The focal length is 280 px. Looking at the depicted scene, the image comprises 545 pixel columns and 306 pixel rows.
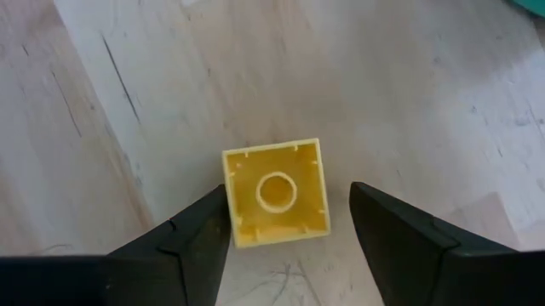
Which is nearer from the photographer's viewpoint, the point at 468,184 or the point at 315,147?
the point at 315,147

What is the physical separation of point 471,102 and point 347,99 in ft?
0.17

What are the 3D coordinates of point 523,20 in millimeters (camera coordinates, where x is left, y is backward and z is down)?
(-107, -117, -56)

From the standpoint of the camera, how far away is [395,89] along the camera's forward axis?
0.379 feet

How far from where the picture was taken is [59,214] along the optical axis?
0.11 metres

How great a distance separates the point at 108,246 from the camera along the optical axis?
0.365 feet

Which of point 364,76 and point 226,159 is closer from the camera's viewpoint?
point 226,159

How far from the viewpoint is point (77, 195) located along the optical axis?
0.11 m

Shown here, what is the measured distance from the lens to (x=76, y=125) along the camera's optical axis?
0.362 ft

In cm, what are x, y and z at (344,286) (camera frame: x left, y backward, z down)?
(-3.0, -11.6, 5.6)

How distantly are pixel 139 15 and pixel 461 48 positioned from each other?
13.5cm

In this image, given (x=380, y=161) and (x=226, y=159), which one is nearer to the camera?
(x=226, y=159)

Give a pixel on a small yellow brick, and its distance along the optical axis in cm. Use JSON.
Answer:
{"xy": [277, 195], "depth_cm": 9.7}

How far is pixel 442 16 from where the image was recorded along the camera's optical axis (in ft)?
0.38

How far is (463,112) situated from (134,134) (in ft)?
0.45

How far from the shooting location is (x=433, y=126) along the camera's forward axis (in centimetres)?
11.6

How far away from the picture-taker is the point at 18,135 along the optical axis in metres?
0.11

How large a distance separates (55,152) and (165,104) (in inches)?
1.89
